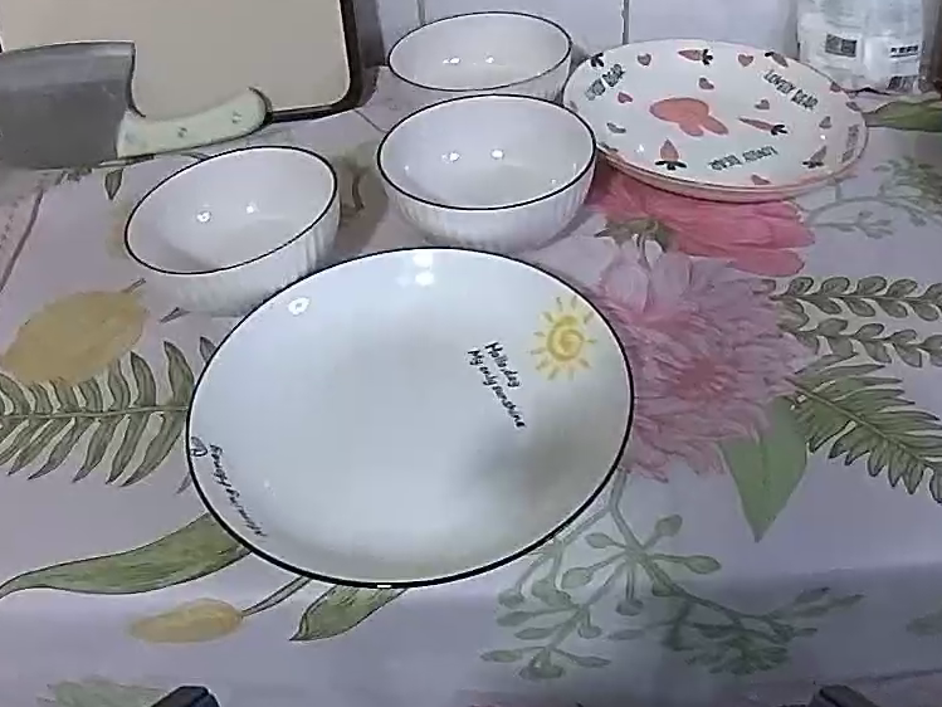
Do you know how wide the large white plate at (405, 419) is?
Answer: about 8.1 inches
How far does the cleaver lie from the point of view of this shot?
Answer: about 23.7 inches
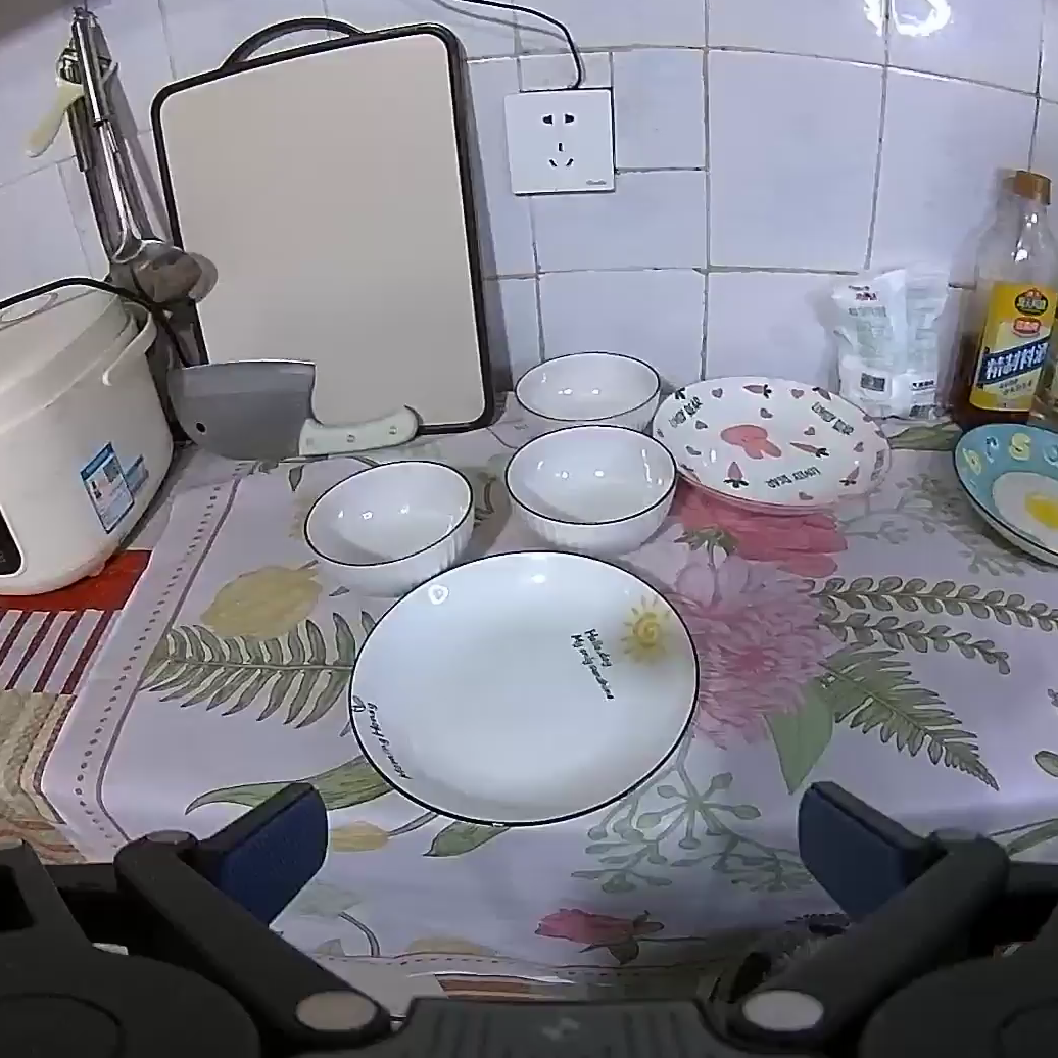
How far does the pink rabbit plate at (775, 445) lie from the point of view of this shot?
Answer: about 24.7 inches
